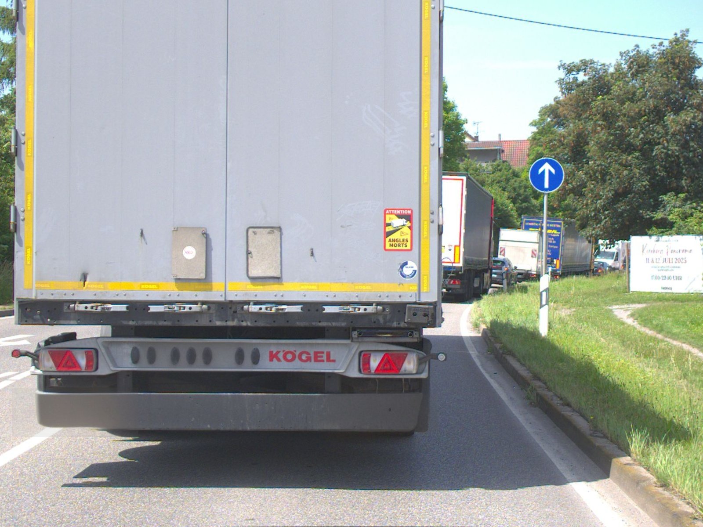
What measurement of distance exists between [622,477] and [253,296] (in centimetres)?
267

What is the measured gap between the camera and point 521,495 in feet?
29.9

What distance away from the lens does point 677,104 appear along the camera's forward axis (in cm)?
5070

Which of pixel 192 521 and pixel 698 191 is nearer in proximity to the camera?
pixel 192 521

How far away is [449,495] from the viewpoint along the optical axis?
9133 millimetres

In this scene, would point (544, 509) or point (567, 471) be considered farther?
point (567, 471)

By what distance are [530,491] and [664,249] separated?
1544 inches

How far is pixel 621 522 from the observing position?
821 cm

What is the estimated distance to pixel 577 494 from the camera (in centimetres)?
913

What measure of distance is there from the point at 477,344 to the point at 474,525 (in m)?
15.1

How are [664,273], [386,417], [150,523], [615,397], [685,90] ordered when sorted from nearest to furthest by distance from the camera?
[150,523] < [386,417] < [615,397] < [664,273] < [685,90]

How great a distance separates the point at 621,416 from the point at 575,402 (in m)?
1.40

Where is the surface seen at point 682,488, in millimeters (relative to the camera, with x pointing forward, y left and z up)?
(8244, -1808, -1222)

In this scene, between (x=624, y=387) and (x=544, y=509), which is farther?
(x=624, y=387)

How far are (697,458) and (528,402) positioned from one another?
529 centimetres

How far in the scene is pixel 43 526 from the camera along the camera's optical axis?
8.03 meters

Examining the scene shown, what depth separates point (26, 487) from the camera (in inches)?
363

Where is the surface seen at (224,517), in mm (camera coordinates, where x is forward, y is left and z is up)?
(8329, 701, -1394)

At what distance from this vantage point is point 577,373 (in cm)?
1581

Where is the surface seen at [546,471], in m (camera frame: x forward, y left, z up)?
(10.13, -1.31, -1.39)

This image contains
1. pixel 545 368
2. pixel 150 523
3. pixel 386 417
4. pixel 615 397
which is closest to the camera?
pixel 150 523

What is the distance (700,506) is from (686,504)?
1.03 feet

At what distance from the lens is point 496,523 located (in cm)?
814
